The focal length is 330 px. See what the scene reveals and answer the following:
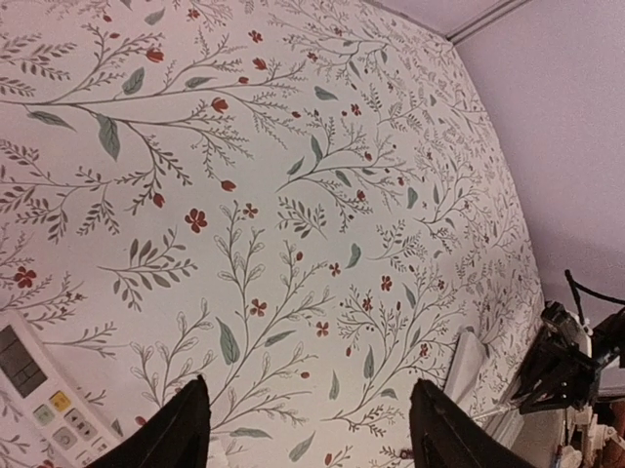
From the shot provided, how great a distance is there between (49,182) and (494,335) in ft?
1.896

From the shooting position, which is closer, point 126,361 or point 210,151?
point 126,361

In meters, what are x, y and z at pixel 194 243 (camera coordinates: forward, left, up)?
(0.227, 0.081, -0.010)

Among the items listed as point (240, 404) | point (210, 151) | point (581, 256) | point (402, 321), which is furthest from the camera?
point (581, 256)

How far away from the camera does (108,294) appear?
18.3 centimetres

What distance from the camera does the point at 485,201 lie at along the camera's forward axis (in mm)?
533

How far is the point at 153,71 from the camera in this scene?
0.234 meters

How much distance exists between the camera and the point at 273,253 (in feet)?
0.860

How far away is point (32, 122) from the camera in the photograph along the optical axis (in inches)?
6.66

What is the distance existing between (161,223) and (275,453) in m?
0.194

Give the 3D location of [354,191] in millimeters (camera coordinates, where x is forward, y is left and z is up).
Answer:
(334, -46, 39)

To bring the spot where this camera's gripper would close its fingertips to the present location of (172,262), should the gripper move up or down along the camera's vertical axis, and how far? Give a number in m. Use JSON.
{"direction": "up", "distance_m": 0.029}

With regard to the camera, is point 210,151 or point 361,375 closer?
point 210,151

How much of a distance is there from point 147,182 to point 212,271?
7.9 cm

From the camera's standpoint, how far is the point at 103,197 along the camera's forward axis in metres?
0.194

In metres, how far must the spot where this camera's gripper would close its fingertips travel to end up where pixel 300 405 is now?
0.173

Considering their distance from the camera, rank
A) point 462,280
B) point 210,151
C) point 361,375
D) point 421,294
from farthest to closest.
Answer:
point 462,280 > point 421,294 > point 361,375 > point 210,151

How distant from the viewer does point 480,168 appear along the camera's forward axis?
0.557 meters

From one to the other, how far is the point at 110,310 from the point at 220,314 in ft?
0.252

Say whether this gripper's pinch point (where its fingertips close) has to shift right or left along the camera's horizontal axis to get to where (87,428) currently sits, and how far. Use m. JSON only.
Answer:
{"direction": "left", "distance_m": 0.127}

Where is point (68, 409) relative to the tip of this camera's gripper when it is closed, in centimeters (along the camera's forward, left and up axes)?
(4.1, 13.6, -5.0)

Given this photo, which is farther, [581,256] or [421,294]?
[581,256]

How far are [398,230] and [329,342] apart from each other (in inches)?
6.07

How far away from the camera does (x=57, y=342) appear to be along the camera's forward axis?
155 mm

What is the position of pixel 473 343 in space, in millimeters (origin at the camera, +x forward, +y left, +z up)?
(407, -228, -159)

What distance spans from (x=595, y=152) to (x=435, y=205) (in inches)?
19.68

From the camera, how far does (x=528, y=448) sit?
0.487 m
